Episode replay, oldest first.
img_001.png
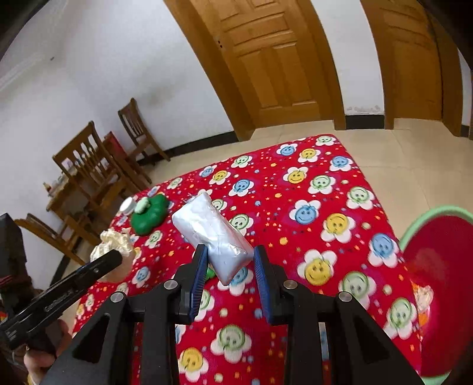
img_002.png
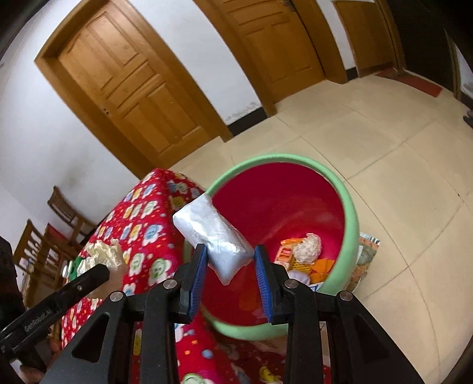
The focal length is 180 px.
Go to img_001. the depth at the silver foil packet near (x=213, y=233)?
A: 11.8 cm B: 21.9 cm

A

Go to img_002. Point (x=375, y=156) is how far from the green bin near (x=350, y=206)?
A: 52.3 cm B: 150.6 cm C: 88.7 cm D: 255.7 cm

C

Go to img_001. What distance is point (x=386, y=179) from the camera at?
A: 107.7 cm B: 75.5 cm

B

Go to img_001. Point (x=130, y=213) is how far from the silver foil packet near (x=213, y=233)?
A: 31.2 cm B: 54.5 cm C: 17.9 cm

A

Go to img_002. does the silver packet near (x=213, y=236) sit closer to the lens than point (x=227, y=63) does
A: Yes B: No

A

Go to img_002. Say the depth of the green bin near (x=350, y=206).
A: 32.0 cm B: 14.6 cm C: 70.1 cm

B

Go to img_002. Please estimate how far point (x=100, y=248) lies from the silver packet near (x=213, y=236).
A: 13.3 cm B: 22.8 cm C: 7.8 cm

A

